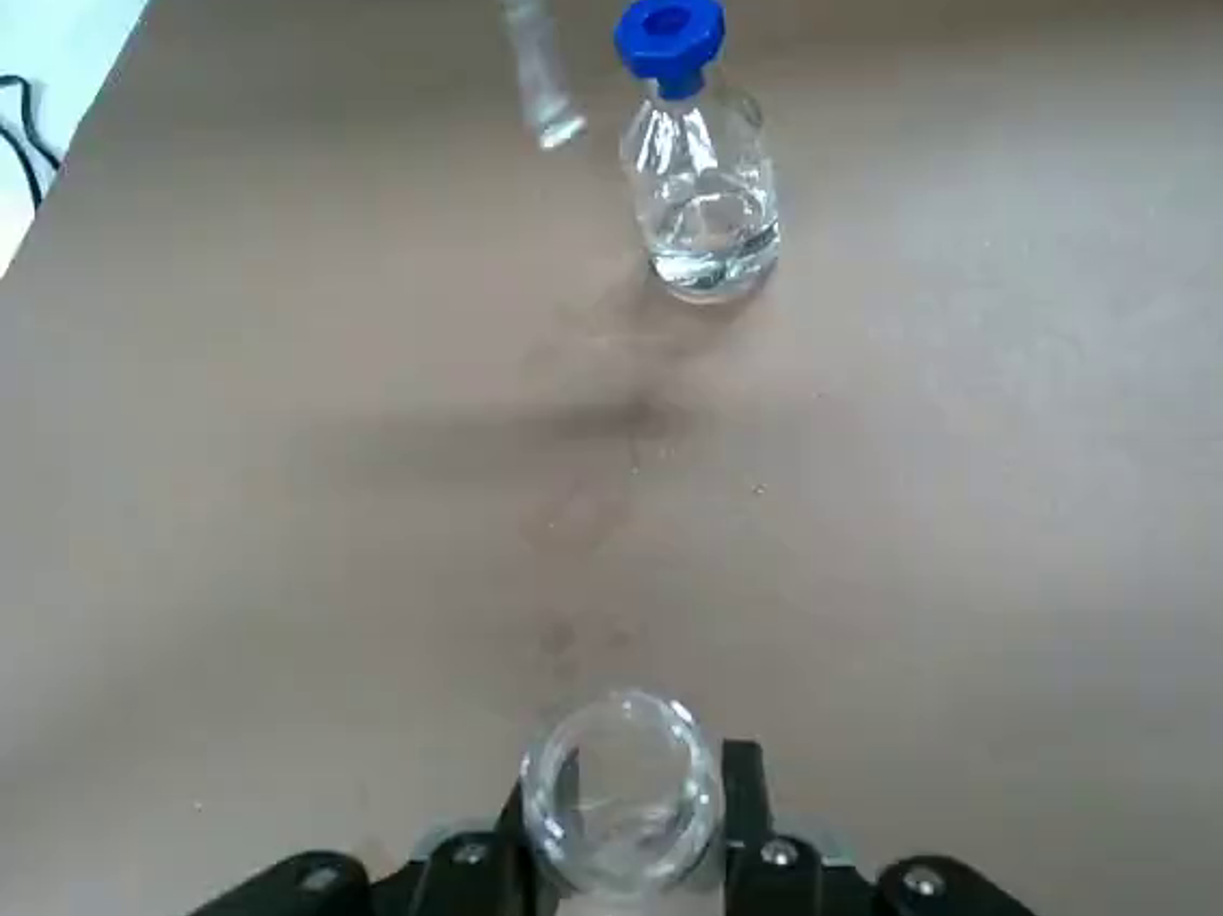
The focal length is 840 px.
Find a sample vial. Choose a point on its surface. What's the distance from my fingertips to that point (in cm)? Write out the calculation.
Where the fingertips would meet: at (650, 785), depth ≈ 15.6 cm
Sample vial: at (623, 791), depth ≈ 12.4 cm
Ahead = object depth - fingertip depth = 12.4 - 15.6 = -3.2 cm
Right of the fingertips ≈ -0.2 cm
Down from the fingertips ≈ -0.9 cm
Distance = sqrt(ahead^2 + right^2 + down^2) = sqrt((-3.2)^2 + (-0.2)^2 + (-0.9)^2) = 3.3 cm
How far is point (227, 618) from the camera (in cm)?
32.8
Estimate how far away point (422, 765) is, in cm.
28.7
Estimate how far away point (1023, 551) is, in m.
0.280
